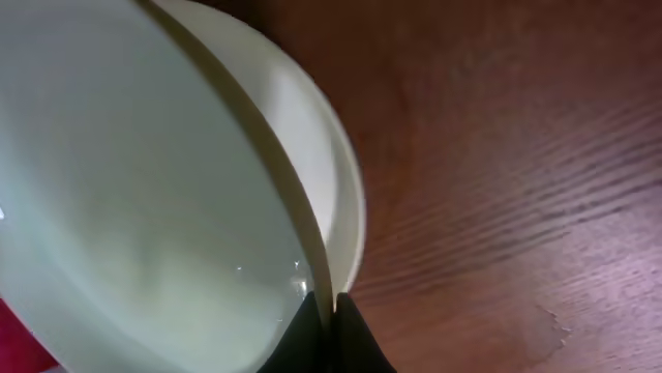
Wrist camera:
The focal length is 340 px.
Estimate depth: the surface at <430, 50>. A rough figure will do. 14 cm
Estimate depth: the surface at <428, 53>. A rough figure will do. 14 cm
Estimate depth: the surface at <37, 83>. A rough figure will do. 12 cm
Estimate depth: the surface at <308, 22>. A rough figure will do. 15 cm
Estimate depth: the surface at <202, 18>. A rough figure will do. 15 cm
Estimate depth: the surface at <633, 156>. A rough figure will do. 14 cm
